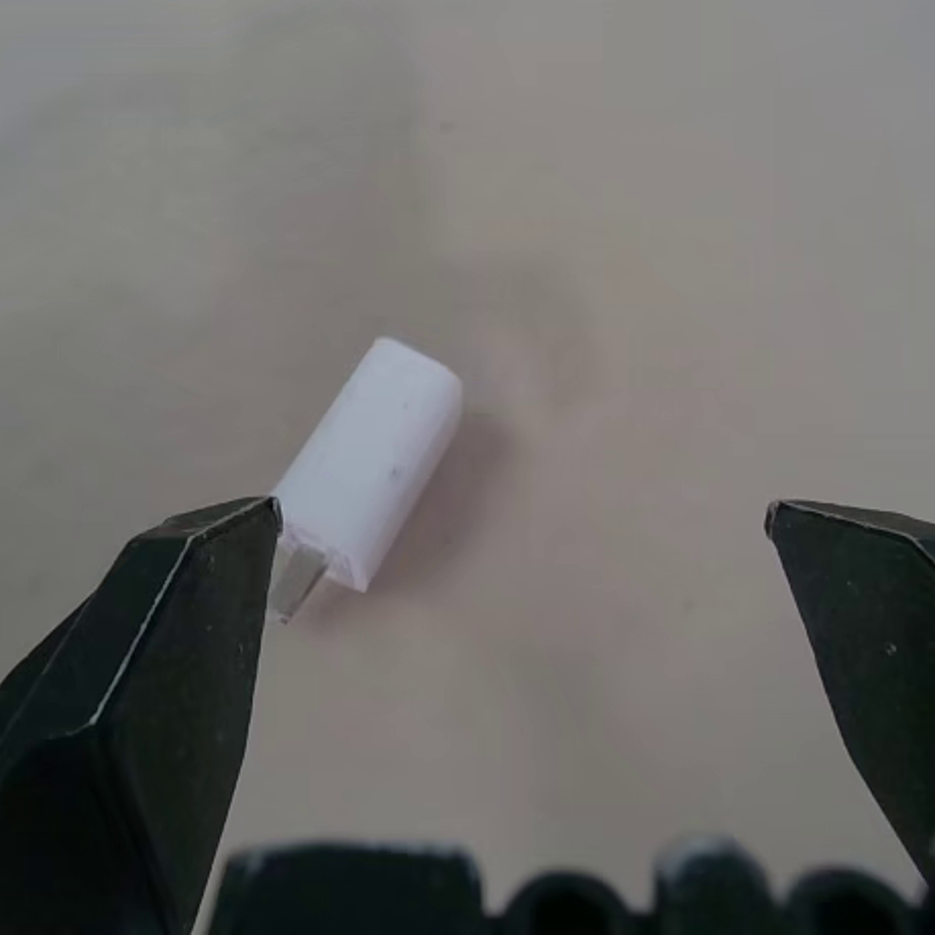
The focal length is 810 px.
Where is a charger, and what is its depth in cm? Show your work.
Location: (367, 463)
Edges: (299, 456), (404, 518)
Span in the image = √((404 − 299)² + (518 − 456)²) = 122 px
Actual span ≈ 2.6 cm
Distance from the camera = focal length × actual span / span in the image = 810 × 2.6 / 122 = 17.3 cm
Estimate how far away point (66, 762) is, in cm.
5.7
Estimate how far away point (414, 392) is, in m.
0.18
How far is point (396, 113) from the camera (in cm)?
24.6
